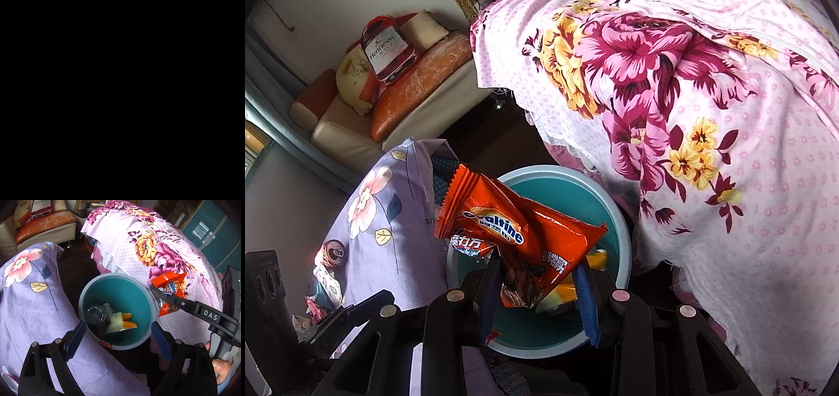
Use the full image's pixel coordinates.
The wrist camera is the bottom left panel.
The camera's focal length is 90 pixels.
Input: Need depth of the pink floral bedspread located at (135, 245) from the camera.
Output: 0.301 meters
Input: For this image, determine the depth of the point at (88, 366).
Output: 0.125 meters
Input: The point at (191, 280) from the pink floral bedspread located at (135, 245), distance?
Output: 0.240 meters
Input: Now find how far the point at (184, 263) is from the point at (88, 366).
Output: 0.429 meters
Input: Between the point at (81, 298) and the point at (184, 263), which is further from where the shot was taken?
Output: the point at (184, 263)
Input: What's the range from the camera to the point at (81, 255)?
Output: 0.908 meters
